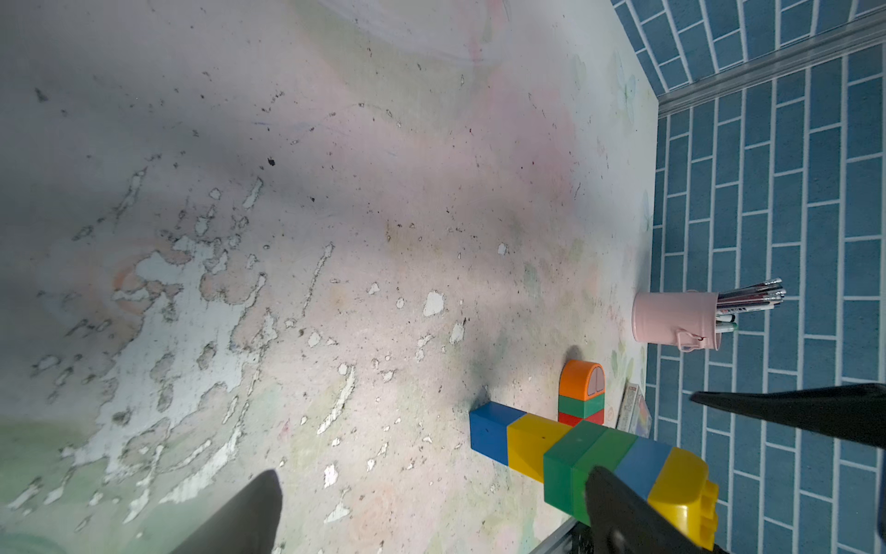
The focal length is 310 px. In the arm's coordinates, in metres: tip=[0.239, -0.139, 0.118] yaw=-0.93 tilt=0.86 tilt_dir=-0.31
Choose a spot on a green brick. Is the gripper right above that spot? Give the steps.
Green brick: pixel (561, 456)
Spot straight below the gripper: (300, 392)
Error right in the image ≈ 0.138 m
Error up in the image ≈ -0.051 m
Image right, in the arm's axes = (cos(yaw), sin(yaw)) = (cos(-0.93), sin(-0.93)) = (0.598, -0.802)
Image up, in the arm's axes = (-sin(yaw), cos(yaw)) = (0.802, 0.598)
Move = error right * image right + error up * image up = 0.138 * (0.598, -0.802) + (-0.051) * (0.802, 0.598) = (0.042, -0.141) m
Goal = tip + move = (0.239, -0.139) + (0.042, -0.141) = (0.281, -0.280) m
Distance to move = sqrt(0.042^2 + (-0.141)^2) = 0.147 m
Lined up (within 0.02 m)? 0.147 >= 0.02, so no
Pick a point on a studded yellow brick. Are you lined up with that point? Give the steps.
Studded yellow brick: pixel (533, 433)
Spot straight below the gripper: (300, 392)
Error right in the image ≈ 0.149 m
Error up in the image ≈ -0.049 m
Image right, in the arm's axes = (cos(yaw), sin(yaw)) = (cos(-0.93), sin(-0.93)) = (0.598, -0.802)
Image up, in the arm's axes = (-sin(yaw), cos(yaw)) = (0.802, 0.598)
Move = error right * image right + error up * image up = 0.149 * (0.598, -0.802) + (-0.049) * (0.802, 0.598) = (0.050, -0.149) m
Goal = tip + move = (0.239, -0.139) + (0.050, -0.149) = (0.289, -0.288) m
Distance to move = sqrt(0.050^2 + (-0.149)^2) = 0.157 m
Lined up (within 0.02 m)? 0.157 >= 0.02, so no
